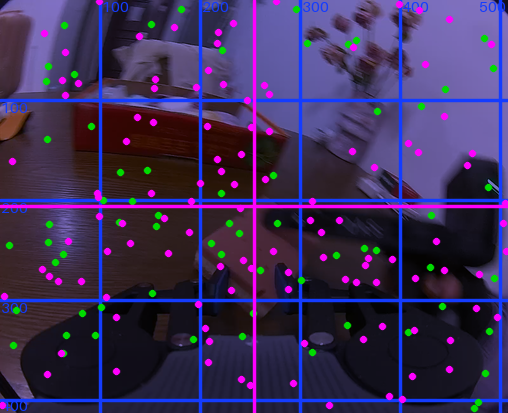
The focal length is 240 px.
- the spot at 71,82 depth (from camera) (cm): 232.0
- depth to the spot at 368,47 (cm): 48.8
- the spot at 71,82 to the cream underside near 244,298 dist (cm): 395.6
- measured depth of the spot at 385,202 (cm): 51.0
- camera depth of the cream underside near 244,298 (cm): 15.3
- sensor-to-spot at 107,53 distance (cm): 297.8
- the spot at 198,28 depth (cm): 217.6
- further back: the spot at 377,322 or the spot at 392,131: spot at 392,131
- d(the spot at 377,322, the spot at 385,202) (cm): 53.1
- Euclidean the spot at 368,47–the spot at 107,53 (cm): 460.3
